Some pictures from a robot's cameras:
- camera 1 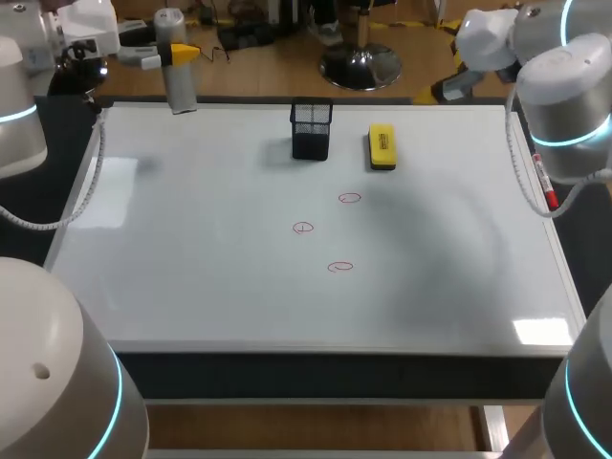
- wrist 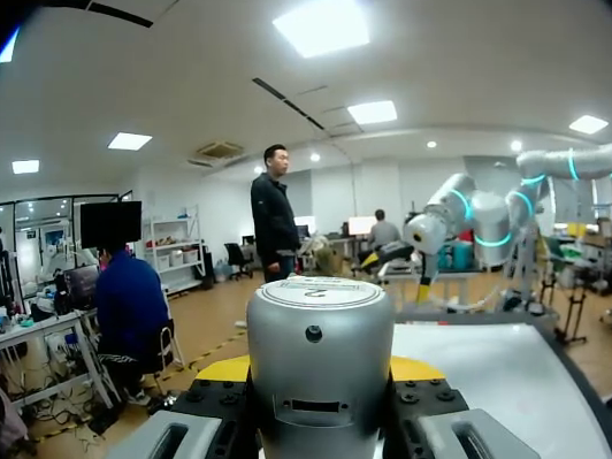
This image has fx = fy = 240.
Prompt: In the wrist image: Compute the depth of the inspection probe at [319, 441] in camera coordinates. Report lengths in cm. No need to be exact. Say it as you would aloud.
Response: Six centimetres.

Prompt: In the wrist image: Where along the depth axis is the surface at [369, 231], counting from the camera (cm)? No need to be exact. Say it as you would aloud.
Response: Four hundred thirty-two centimetres.

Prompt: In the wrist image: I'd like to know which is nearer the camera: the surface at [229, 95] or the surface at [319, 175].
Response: The surface at [229, 95].

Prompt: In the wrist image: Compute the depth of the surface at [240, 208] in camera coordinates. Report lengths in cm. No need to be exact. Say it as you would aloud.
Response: Five hundred seventy-nine centimetres.

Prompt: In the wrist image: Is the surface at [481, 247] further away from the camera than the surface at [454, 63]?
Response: No.

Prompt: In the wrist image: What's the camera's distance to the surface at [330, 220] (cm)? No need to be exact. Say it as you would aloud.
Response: Five hundred thirty-one centimetres.

